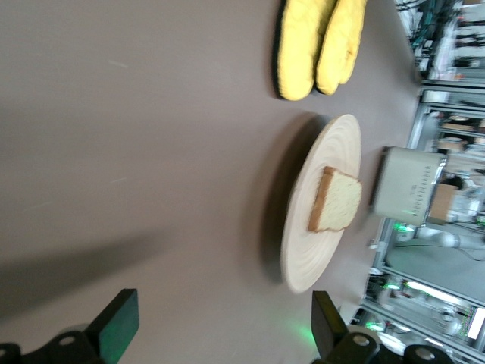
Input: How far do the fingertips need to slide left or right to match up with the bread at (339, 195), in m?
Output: Best guess: 0.16 m to the right.
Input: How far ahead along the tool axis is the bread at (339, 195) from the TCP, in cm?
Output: Close to 30 cm.
